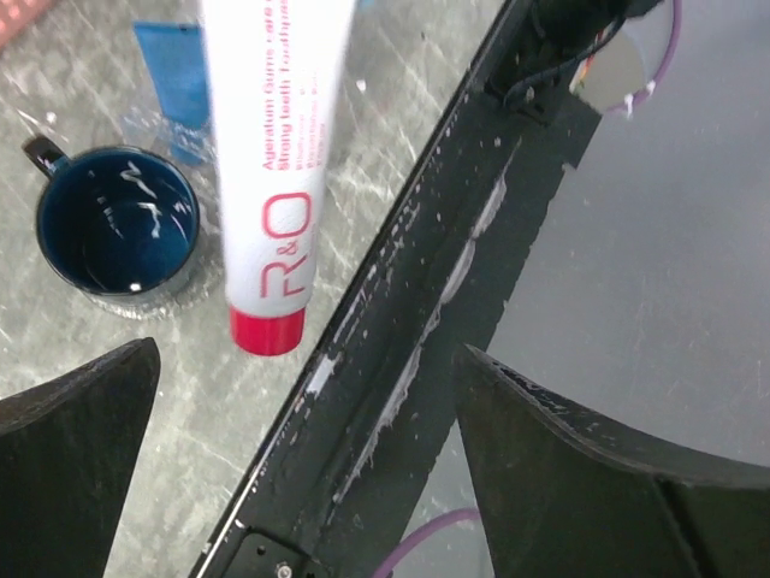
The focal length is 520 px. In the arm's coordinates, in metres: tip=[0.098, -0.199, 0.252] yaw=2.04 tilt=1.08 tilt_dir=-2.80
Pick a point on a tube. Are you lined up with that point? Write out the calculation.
Tube: at (274, 39)
Where the gripper would land, going straight down: (286, 358)
Error right in the picture ~ -0.016 m
Error up in the picture ~ 0.071 m
Picture right, in the arm's axes = (cos(yaw), sin(yaw)) = (cos(2.04), sin(2.04)) = (-0.452, 0.892)
Picture up, in the arm's axes = (-sin(yaw), cos(yaw)) = (-0.892, -0.452)
Move = error right * picture right + error up * picture up = -0.016 * (-0.452, 0.892) + 0.071 * (-0.892, -0.452) = (-0.056, -0.046) m
Goal = tip + move = (0.098, -0.199) + (-0.056, -0.046) = (0.042, -0.245) m
Length of the move = sqrt((-0.056)**2 + (-0.046)**2) = 0.072 m
Lined up (within 0.02 m)? 0.072 >= 0.02, so no
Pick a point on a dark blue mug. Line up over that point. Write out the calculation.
Dark blue mug: at (118, 204)
Where the gripper would land, going straight down: (286, 358)
Error right in the picture ~ -0.090 m
Error up in the picture ~ 0.113 m
Picture right, in the arm's axes = (cos(yaw), sin(yaw)) = (cos(2.04), sin(2.04)) = (-0.452, 0.892)
Picture up, in the arm's axes = (-sin(yaw), cos(yaw)) = (-0.892, -0.452)
Move = error right * picture right + error up * picture up = -0.090 * (-0.452, 0.892) + 0.113 * (-0.892, -0.452) = (-0.060, -0.131) m
Goal = tip + move = (0.098, -0.199) + (-0.060, -0.131) = (0.038, -0.330) m
Length of the move = sqrt((-0.060)**2 + (-0.131)**2) = 0.144 m
Already lined up (within 0.02 m)? 0.144 >= 0.02, so no
